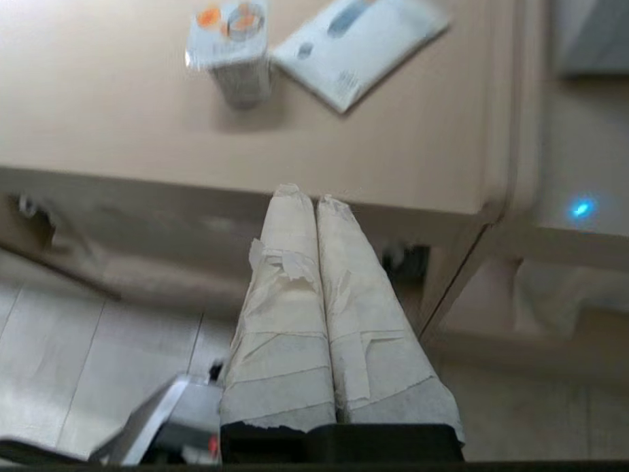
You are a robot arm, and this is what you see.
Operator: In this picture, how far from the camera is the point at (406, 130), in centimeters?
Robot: 33.7 cm
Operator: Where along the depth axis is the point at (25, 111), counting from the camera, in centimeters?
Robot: 40.8 cm
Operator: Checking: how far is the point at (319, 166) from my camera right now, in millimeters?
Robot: 338 mm
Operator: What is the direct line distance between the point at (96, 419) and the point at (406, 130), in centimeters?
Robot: 116.5 cm
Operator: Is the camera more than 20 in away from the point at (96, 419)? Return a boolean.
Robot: true
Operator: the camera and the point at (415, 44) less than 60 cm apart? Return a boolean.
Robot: true
